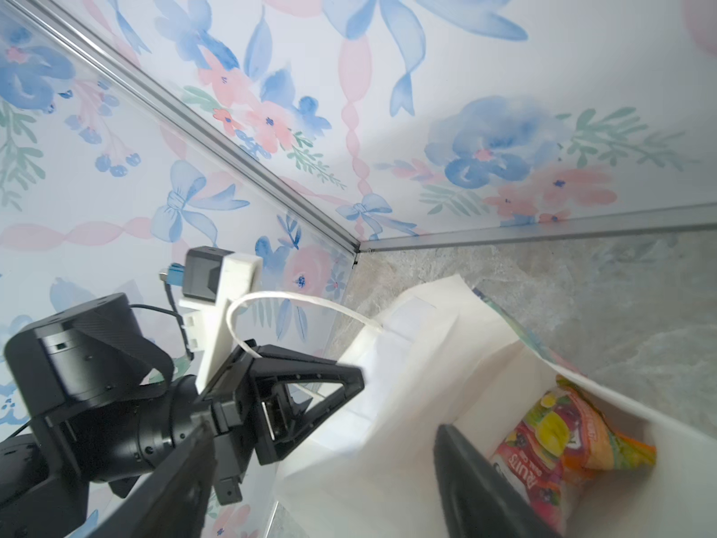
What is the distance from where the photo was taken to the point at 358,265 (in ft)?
2.371

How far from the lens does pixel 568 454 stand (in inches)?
9.94

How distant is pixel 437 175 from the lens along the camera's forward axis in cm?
47.3

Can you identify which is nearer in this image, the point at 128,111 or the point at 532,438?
the point at 532,438

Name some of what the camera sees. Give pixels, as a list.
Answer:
- white cord handle (293, 295)

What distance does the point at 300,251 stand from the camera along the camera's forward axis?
0.692 m

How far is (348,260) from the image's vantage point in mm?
780

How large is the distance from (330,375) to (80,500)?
17.6 centimetres

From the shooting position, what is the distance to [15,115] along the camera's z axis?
37.3 centimetres

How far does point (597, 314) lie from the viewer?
0.380 meters

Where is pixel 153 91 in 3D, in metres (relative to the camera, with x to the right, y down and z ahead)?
(-0.346, -0.281, 0.473)

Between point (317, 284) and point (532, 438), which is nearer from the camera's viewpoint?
point (532, 438)

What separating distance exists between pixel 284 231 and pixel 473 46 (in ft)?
1.550

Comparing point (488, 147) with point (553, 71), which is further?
point (488, 147)

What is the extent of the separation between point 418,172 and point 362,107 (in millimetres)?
132

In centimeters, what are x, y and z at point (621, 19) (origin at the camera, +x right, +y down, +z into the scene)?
(20.1, -18.0, 25.9)

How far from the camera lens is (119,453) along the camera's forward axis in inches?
7.44

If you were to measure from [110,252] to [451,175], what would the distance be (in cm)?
54.4
